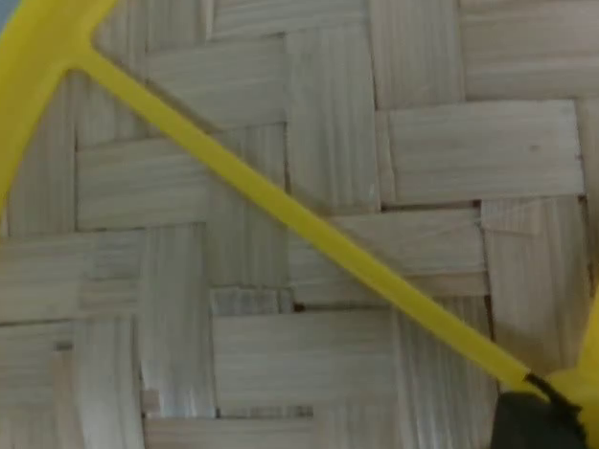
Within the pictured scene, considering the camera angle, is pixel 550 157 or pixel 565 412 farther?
pixel 550 157

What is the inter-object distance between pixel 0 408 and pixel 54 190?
1.53 inches

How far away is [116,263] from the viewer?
14.8 centimetres

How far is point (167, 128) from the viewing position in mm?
147

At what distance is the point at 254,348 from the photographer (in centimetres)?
14.3

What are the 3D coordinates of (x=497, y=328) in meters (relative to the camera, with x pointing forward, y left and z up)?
(0.137, -0.031, -0.016)

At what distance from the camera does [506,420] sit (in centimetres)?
10.9

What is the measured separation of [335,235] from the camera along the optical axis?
0.456ft

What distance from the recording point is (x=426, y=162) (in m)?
0.143

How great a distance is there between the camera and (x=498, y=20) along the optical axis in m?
0.145

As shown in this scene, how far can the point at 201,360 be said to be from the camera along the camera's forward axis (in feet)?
0.473

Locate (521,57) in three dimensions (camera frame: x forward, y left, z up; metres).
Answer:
(0.144, -0.036, 0.027)

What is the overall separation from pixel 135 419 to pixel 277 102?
59 mm

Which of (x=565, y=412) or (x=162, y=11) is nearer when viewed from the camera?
(x=565, y=412)

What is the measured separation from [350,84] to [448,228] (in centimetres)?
2.9

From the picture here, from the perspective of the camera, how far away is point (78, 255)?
0.149m

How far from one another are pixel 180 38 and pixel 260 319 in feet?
0.168

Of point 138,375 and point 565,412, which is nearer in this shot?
point 565,412

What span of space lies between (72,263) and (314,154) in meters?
0.046

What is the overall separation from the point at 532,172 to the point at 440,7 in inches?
1.25

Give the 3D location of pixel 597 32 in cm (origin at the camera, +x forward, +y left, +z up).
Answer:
(14.3, -4.8, 3.1)
